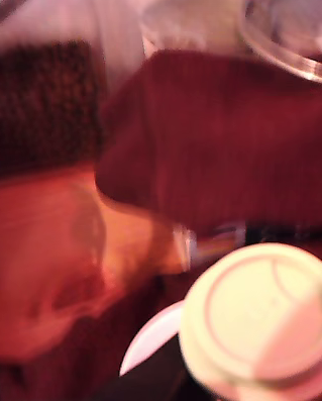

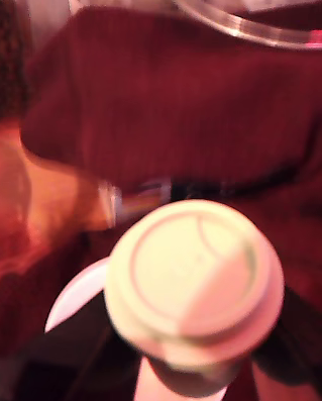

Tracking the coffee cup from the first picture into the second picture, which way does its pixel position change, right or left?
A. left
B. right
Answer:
A.
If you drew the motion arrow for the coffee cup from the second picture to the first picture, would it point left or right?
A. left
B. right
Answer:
B.
